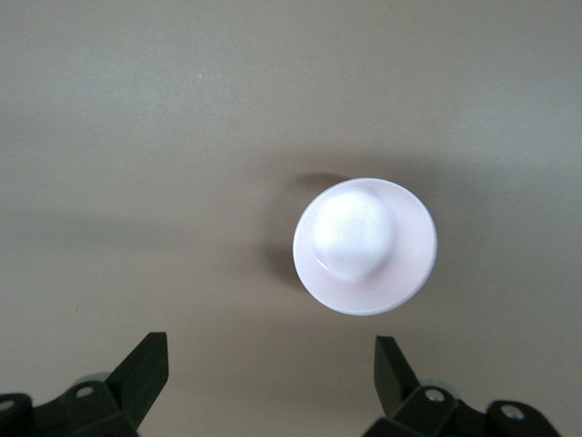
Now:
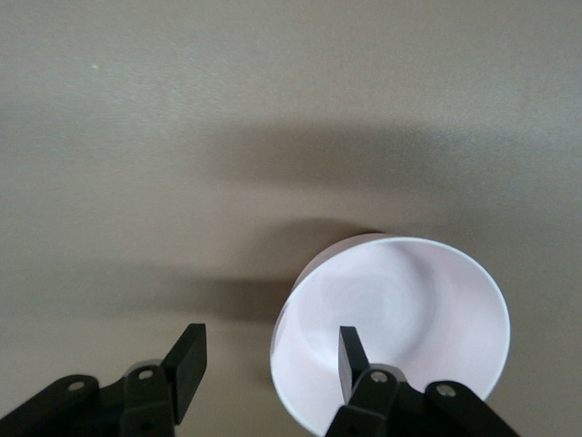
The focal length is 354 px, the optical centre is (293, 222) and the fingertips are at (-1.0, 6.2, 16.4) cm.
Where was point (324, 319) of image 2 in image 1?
[326, 241]
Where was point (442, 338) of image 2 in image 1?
[401, 253]
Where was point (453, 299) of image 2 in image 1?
[407, 228]
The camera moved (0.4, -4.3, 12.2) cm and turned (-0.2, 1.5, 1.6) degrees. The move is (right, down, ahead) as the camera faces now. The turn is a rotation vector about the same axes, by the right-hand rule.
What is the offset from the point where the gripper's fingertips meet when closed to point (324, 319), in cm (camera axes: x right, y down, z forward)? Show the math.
Match in image 1: (326, 241)
Lens distortion: small
Corrected for the turn = (326, 241) rotated by (0.2, -1.5, -1.6) degrees = (317, 239)
Shift in y = 239 - 319 = -80 px
Pixels from centre = 239 - 222 = 17 px
Depth = (focal length * move down - pixels from centre * move ahead) / shift = (354 * (-4.3) - 17 * 12.2) / (-80) = (-1522.2 - 207.4) / (-80) = -1729.6 / (-80) = 21.6 cm
Right of the camera = (x - centre x) * depth / focal length = (324 - 293) * 21.6 / 354 = 1.9 cm
Down from the camera = (y - centre y) * depth / focal length = (319 - 222) * 21.6 / 354 = 5.9 cm
Offset = (right, down, depth) - fingertips = (1.9, 5.9, 21.6) - (-1.0, 6.2, 16.4) = (2.9, -0.3, 5.2) cm
Between the fingers? no
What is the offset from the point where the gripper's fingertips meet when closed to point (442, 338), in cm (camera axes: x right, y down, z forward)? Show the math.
Match in image 1: (401, 253)
Lens distortion: small
Corrected for the turn = (401, 253) rotated by (0.2, -1.5, -1.6) degrees = (392, 249)
Shift in y = 249 - 338 = -89 px
Pixels from centre = 249 - 222 = 27 px
Depth = (focal length * move down - pixels from centre * move ahead) / shift = (354 * (-4.3) - 27 * 12.2) / (-89) = (-1522.2 - 329.4) / (-89) = -1851.6 / (-89) = 20.8 cm
Right of the camera = (x - centre x) * depth / focal length = (442 - 293) * 20.8 / 354 = 8.8 cm
Down from the camera = (y - centre y) * depth / focal length = (338 - 222) * 20.8 / 354 = 6.8 cm
Offset = (right, down, depth) - fingertips = (8.8, 6.8, 20.8) - (-1.0, 6.2, 16.4) = (9.8, 0.6, 4.4) cm
Between the fingers? no
